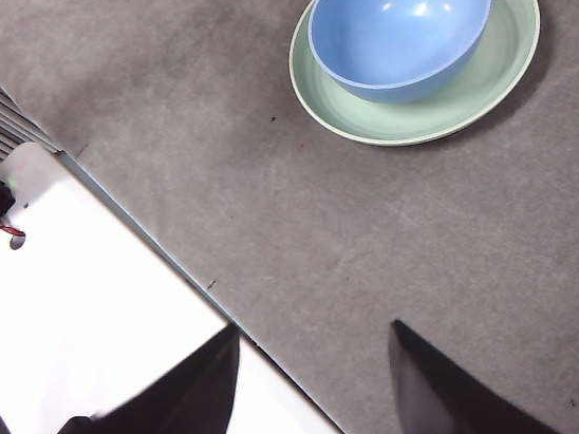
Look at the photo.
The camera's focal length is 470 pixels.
The depth at the spot at (432,108) is 382 mm.
The plate near (431,113) is at a depth of 378 mm.
A string stretched from the bowl near (400,29) to the spot at (409,249) would measure 196 mm.
The distance from the spot at (181,368) to the plate near (431,113) is 332 mm.
The bowl near (400,29) is at a depth of 409 mm.
From the camera's viewpoint, the farther of the spot at (160,199) and the spot at (99,432) is the spot at (160,199).
The range from the camera to the spot at (66,70) is 560 mm.
Compared with the spot at (181,368), the spot at (255,223) is farther from the lens by 305 mm.
